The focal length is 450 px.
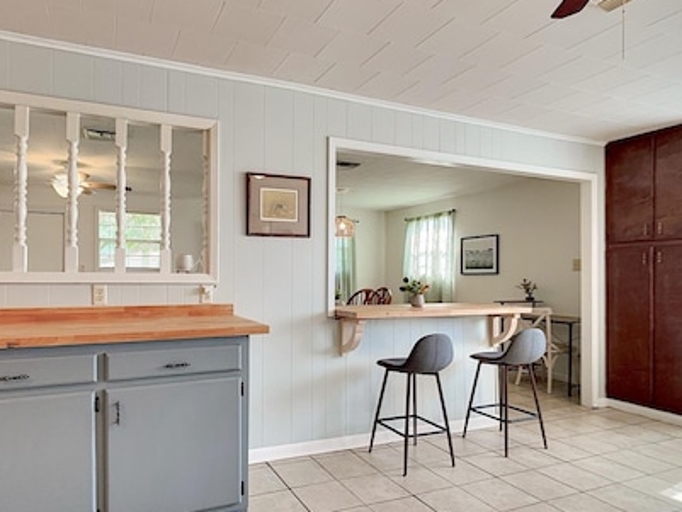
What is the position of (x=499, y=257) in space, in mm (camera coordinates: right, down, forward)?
(2073, 48, 6507)

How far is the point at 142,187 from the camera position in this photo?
6.03 metres

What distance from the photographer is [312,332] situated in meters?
3.05

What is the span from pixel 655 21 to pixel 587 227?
8.02ft

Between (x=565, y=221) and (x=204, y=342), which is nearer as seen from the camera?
(x=204, y=342)

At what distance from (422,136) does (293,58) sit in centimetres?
131

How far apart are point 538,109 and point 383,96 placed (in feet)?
4.08

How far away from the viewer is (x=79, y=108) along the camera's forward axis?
2312 mm

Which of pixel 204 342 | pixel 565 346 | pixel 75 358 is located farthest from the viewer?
pixel 565 346

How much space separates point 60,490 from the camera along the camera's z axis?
1687 mm

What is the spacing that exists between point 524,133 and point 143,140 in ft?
11.1

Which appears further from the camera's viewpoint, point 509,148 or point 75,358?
point 509,148

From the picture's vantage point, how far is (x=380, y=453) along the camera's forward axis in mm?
3103

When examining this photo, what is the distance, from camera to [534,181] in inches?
236

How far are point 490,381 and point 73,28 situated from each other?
380 centimetres

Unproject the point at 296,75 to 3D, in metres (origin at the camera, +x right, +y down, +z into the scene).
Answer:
(-0.31, -1.14, 2.87)

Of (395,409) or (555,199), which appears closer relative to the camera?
(395,409)

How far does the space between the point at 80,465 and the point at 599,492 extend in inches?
110

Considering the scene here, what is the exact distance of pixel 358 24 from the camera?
7.65ft

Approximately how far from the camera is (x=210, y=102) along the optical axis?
2.72 m

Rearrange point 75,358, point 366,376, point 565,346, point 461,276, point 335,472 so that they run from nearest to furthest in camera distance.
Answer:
point 75,358 → point 335,472 → point 366,376 → point 565,346 → point 461,276

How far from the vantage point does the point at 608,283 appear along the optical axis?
4609 millimetres

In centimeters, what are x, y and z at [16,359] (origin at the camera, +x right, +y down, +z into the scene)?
(-133, 43, 163)
